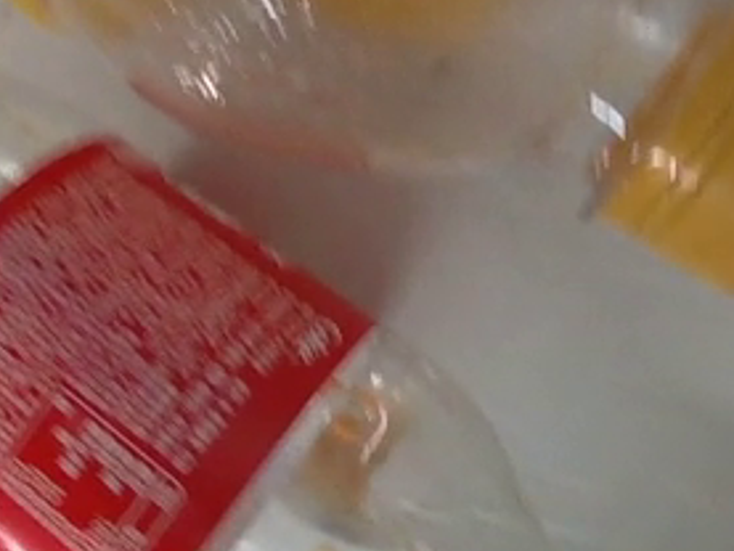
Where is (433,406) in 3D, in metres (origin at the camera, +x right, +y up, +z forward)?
(0.009, -0.018, 0.155)

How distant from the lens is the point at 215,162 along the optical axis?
0.534 feet

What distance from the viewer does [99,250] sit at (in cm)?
12.1

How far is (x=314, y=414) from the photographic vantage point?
0.122 m

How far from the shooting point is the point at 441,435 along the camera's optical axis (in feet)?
0.509

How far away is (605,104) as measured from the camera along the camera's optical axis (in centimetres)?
10.8

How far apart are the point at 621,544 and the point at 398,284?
4.8 centimetres

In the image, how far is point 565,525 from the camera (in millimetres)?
162

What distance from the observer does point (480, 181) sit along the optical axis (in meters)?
0.153

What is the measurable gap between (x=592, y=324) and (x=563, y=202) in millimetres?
18

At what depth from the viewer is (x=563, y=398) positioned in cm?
15.7

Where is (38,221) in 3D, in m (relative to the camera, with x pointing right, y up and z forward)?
(-0.039, 0.006, 0.121)

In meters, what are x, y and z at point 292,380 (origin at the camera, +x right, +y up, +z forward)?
(-0.009, -0.012, 0.121)

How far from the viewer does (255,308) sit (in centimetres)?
12.4
